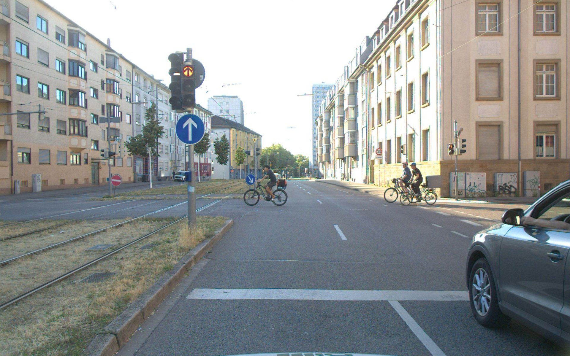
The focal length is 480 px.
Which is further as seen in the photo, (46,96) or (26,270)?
(46,96)

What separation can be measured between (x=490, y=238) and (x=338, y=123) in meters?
61.4

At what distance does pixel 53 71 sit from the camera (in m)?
43.8

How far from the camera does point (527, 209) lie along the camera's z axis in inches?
169

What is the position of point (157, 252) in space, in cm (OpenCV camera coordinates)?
(-230, 128, 831)

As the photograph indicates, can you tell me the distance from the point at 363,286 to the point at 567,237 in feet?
10.6

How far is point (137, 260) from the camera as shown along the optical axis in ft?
25.3

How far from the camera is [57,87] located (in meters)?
44.5

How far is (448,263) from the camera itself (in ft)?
27.1

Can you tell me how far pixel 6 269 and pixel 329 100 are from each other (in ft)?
233

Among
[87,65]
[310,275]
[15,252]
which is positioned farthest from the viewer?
[87,65]

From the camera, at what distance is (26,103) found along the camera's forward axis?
39.3 metres

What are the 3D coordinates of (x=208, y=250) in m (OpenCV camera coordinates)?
(-1.56, 1.37, 9.20)

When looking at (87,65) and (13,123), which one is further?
(87,65)

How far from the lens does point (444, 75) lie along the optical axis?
90.3 ft

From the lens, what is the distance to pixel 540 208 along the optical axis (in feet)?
13.9

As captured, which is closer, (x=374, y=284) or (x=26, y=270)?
(x=374, y=284)

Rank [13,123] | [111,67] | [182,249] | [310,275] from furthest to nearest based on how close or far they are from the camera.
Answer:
[111,67] > [13,123] > [182,249] > [310,275]

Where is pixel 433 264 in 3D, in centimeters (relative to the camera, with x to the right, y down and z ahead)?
(246, 145, 819)

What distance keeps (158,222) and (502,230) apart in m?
11.1

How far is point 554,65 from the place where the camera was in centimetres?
2775

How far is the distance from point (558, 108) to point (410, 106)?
31.4ft

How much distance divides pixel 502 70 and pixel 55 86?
124 feet
